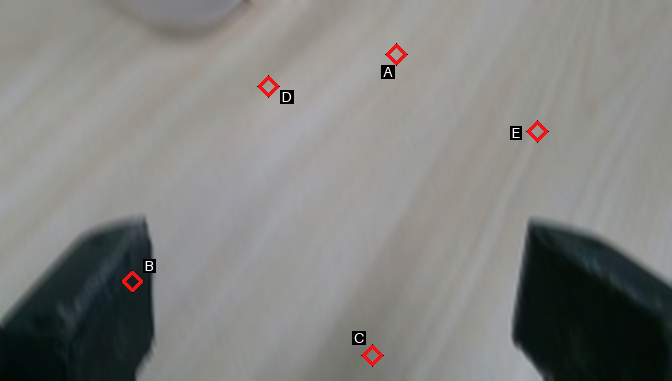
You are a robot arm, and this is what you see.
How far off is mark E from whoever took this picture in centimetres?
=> 20.6
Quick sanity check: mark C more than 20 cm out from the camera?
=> No.
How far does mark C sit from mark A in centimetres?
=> 11.4
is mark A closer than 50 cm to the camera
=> Yes.
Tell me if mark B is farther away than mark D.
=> No.
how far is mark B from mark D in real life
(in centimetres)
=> 12.3
